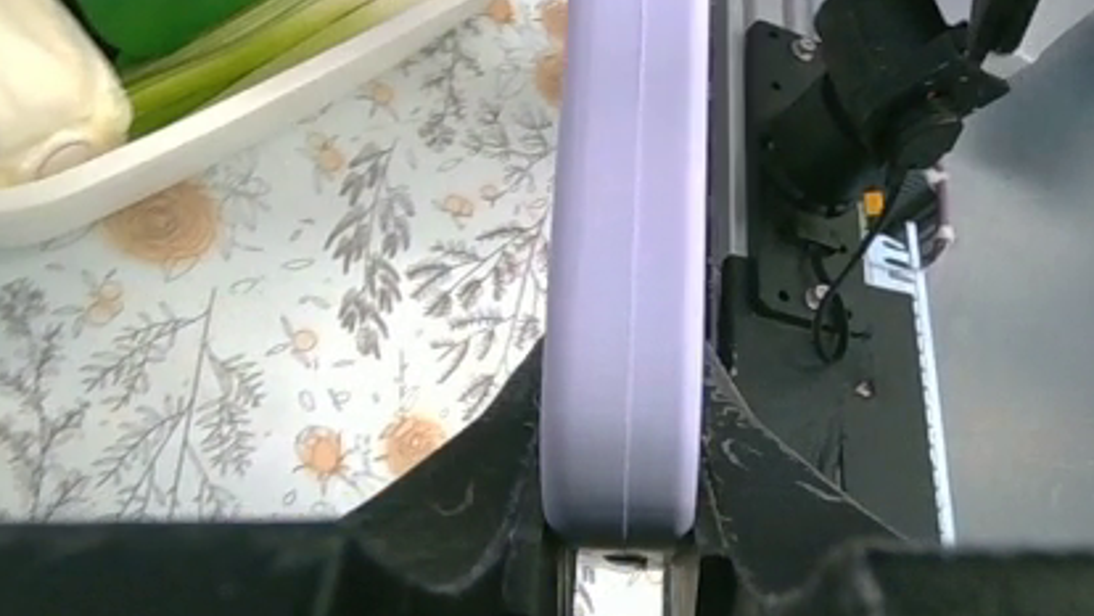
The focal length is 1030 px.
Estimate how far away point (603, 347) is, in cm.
7.6
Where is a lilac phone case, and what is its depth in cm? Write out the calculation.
Location: (627, 244)
Opposite edges: (558, 152), (704, 159)
Size in pixels = sqrt((704 - 558)**2 + (159 - 152)**2) = 146 px
Actual size ~ 1.2 cm
Depth = focal length * actual size / size in pixels = 1030 * 1.2 / 146 = 8.5 cm
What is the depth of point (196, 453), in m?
0.385
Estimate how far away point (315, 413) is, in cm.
41.2
